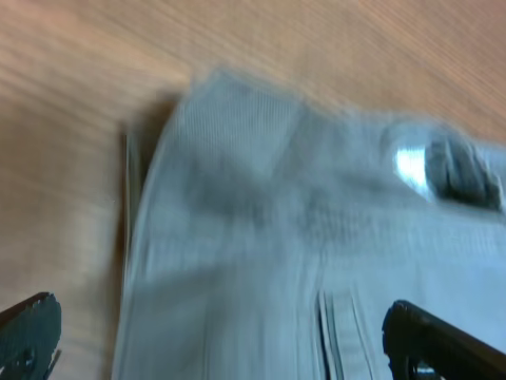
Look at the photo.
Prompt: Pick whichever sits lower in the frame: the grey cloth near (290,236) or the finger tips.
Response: The finger tips

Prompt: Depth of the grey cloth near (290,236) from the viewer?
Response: 18.2 cm

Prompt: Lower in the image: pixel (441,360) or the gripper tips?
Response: Pixel (441,360)

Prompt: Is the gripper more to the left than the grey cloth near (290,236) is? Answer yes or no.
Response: Yes

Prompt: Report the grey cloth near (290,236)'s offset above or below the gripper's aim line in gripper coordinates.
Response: 3.0 cm down

